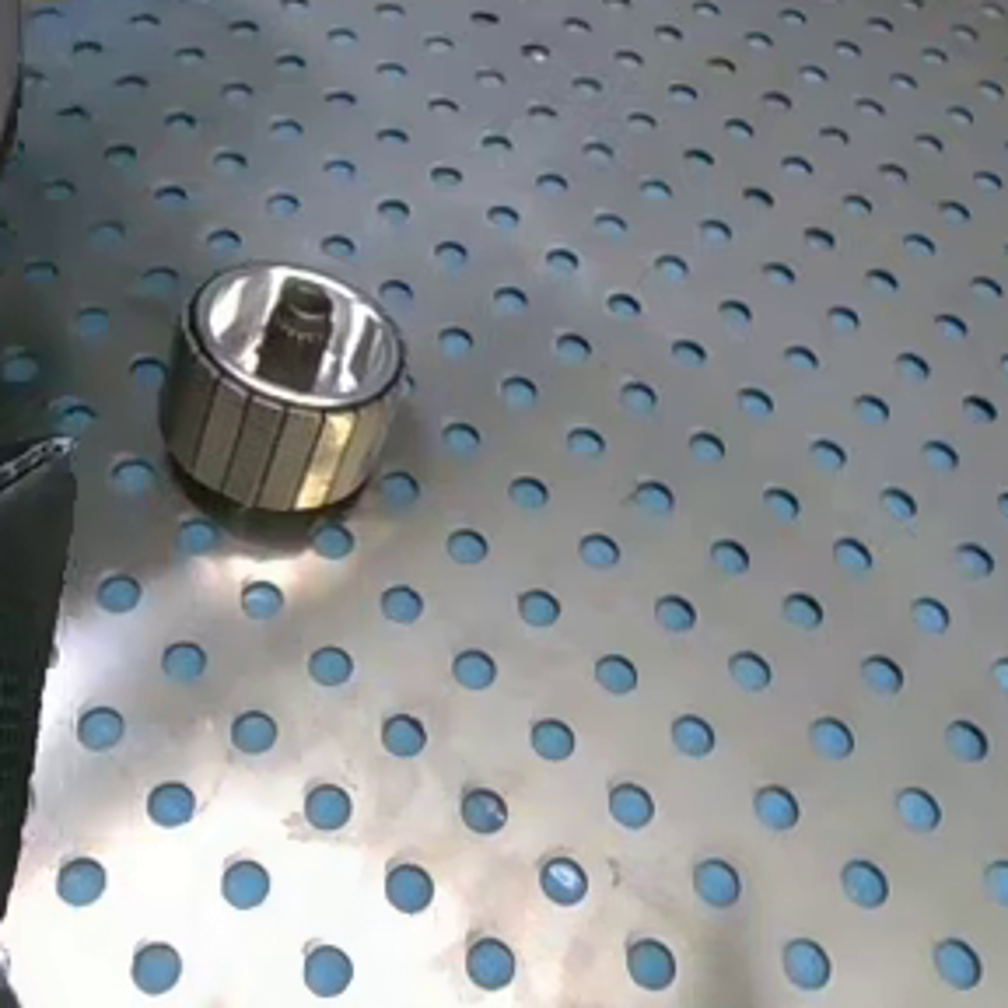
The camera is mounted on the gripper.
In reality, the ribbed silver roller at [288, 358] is 3.3 cm wide.
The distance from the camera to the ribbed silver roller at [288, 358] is 20.6 cm.
